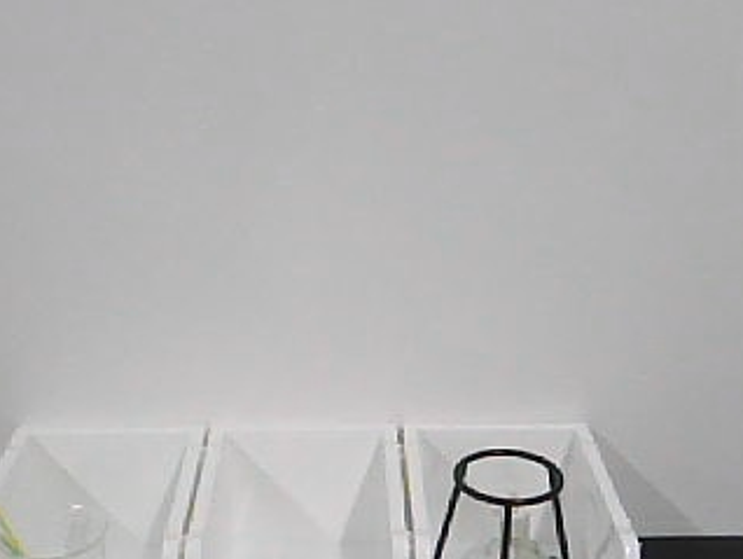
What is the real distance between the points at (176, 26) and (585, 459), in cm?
45.7
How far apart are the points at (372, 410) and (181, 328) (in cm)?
16.9
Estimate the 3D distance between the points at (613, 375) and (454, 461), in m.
0.148
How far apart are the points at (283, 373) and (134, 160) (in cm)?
20.3
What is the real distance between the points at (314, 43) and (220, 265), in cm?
18.1
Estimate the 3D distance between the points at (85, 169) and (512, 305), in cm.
34.5
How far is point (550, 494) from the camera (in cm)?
95.5
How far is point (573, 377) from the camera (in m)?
0.940
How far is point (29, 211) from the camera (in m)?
0.877
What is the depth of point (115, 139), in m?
0.854
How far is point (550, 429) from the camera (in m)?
0.951
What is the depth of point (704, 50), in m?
0.842
